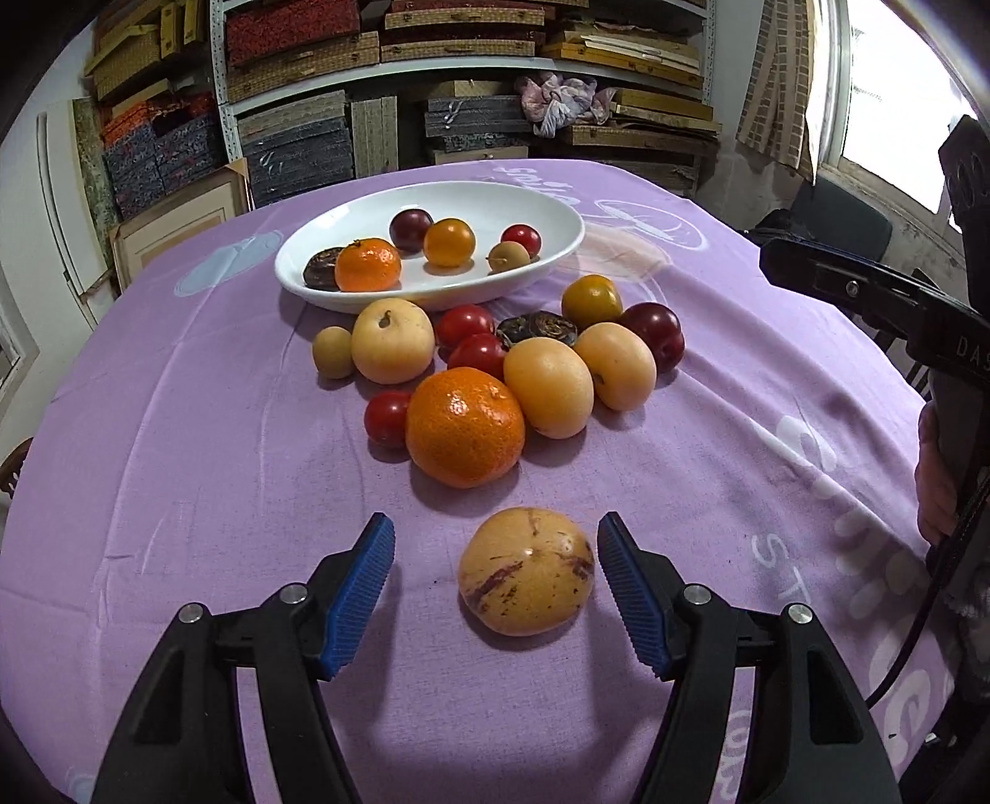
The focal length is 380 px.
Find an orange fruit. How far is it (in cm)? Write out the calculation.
Position in the image: (465, 425)
Opposite edges: (406, 446), (520, 408)
Size in pixels = √((520 - 406)² + (446 - 408)²) = 120 px
True size ≈ 4.5 cm
Depth = focal length · true size / size in pixels = 380 · 4.5 / 120 = 14.2 cm
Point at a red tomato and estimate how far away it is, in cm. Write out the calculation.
Position in the image: (387, 411)
Opposite edges: (382, 446), (389, 391)
Size in pixels = √((389 - 382)² + (446 - 391)²) = 55 px
True size ≈ 2.4 cm
Depth = focal length · true size / size in pixels = 380 · 2.4 / 55 = 16.6 cm
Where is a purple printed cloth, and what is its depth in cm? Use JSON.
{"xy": [193, 464], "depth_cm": 16.4}
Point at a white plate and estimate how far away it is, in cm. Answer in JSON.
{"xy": [489, 208], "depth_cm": 35.0}
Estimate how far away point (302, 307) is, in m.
0.260
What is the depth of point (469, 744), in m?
0.093
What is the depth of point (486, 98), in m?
0.988
